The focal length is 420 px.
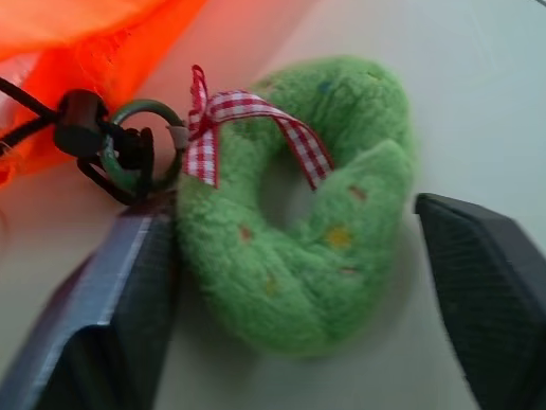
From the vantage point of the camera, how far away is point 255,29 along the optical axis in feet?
0.439

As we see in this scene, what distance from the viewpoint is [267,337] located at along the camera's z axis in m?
0.079

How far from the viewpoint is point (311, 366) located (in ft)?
0.288

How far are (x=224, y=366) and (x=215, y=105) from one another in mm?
54

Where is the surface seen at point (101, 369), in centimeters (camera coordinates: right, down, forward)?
(-2.6, 2.4, 6.2)

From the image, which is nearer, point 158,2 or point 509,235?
point 509,235

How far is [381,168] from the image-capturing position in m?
0.091

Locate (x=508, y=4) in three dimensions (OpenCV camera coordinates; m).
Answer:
(0.091, -0.077, 0.159)

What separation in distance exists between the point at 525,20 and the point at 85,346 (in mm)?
179

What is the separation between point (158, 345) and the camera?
71 mm

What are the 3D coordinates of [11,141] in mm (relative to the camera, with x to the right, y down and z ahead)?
(-58, -14, 89)

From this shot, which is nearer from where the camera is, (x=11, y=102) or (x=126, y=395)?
(x=126, y=395)

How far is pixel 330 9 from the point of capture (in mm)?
145

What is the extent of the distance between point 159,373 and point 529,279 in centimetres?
6.2

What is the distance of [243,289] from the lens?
0.079m

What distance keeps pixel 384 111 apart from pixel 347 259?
3.8cm

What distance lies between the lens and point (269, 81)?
101 millimetres

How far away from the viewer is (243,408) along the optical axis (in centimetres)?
8.4

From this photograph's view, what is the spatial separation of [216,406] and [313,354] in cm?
2.2

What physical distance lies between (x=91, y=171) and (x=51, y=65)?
0.025 m
